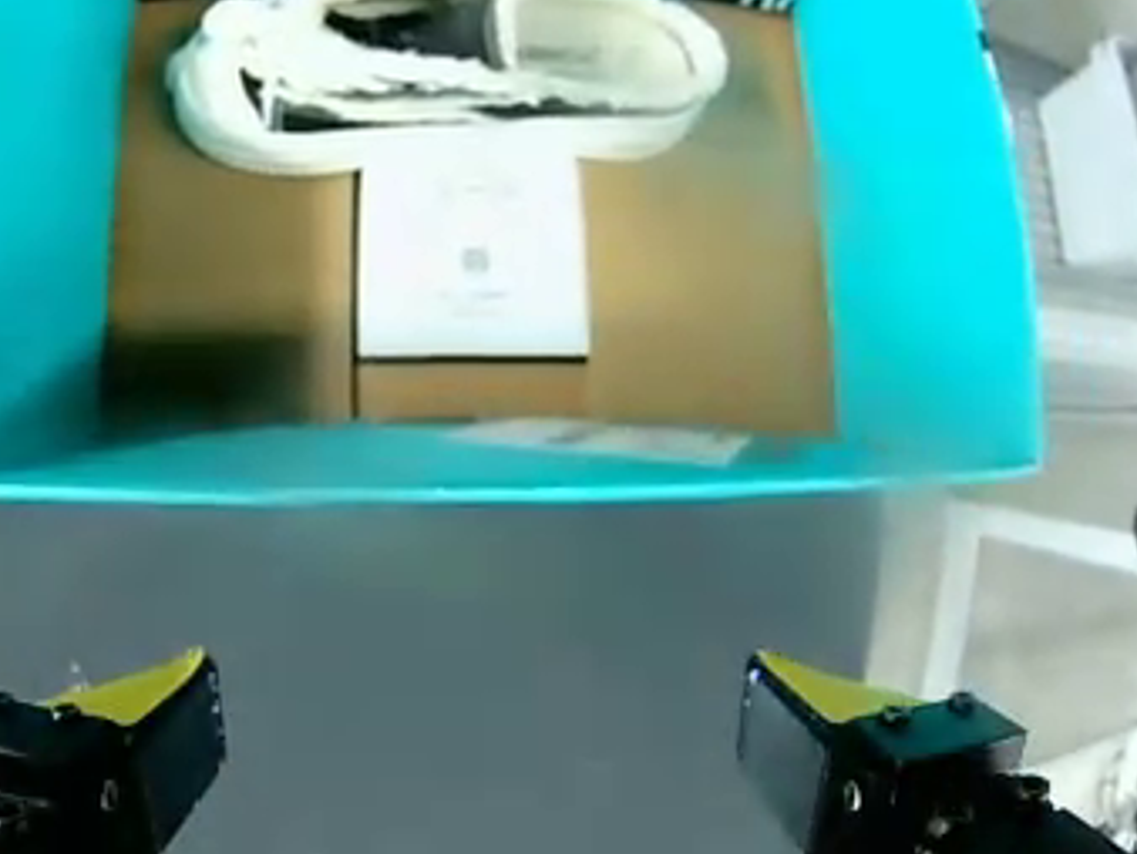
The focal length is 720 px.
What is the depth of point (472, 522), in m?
0.350
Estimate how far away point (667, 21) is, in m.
0.297
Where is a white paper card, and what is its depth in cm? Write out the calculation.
Pixel: (472, 257)
Edge pixels: (360, 256), (582, 252)
Size in pixels = sqrt((582 - 360)**2 + (256 - 252)**2) = 222 px
True size ~ 11.1 cm
Distance = focal length * true size / size in pixels = 720 * 11.1 / 222 = 36.0 cm
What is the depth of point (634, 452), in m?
0.244
